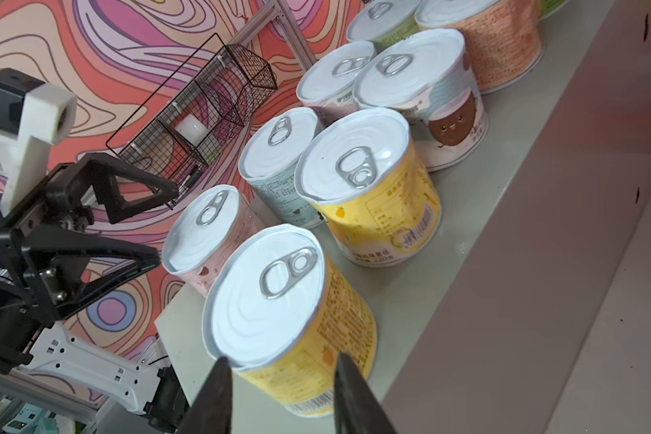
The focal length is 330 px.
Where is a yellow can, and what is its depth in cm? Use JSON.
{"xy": [361, 174], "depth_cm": 18.3}
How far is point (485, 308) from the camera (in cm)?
21.1
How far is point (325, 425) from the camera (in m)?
0.166
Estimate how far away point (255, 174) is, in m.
0.254
